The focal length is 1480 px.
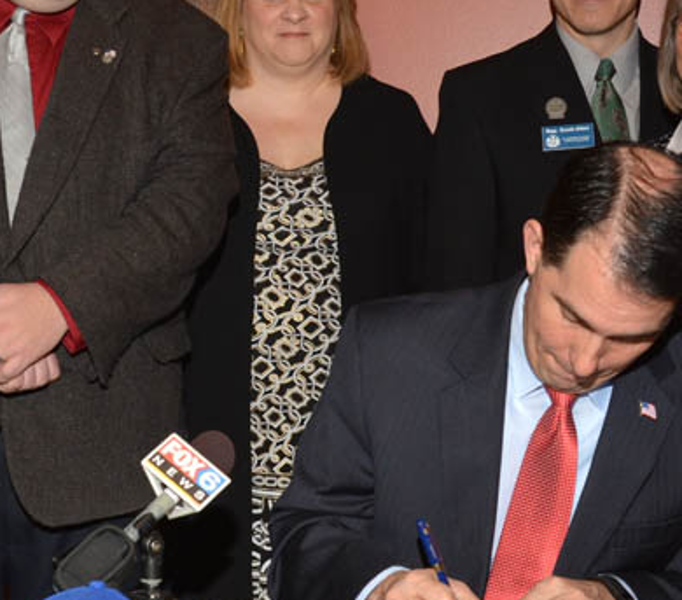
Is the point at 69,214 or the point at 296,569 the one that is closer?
the point at 296,569

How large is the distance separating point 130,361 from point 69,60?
1.71ft

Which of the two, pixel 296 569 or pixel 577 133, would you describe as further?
pixel 577 133

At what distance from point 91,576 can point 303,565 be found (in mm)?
478

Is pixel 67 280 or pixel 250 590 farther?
pixel 250 590

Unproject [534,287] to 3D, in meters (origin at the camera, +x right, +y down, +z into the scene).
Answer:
(0.25, -0.02, 1.92)

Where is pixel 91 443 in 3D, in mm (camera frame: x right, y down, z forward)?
(-410, 237, 2485)

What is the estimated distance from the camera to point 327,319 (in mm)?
2830

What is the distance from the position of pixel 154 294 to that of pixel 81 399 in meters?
0.21

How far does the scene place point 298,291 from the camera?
9.27 feet

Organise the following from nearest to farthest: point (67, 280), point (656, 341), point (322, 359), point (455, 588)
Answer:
point (455, 588)
point (656, 341)
point (67, 280)
point (322, 359)

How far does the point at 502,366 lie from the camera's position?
2.01 meters

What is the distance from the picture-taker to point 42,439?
8.11 feet

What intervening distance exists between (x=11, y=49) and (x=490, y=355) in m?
1.08

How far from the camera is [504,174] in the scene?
2.84m

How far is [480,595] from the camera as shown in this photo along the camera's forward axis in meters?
1.98

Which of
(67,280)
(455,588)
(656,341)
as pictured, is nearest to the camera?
(455,588)

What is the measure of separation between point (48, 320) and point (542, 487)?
2.87ft

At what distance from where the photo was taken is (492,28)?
11.0ft

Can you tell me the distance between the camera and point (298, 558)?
6.52 feet

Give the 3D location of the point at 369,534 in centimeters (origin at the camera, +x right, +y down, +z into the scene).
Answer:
(4, 33, 205)

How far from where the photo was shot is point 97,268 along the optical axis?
2413mm

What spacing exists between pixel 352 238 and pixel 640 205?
44.6 inches
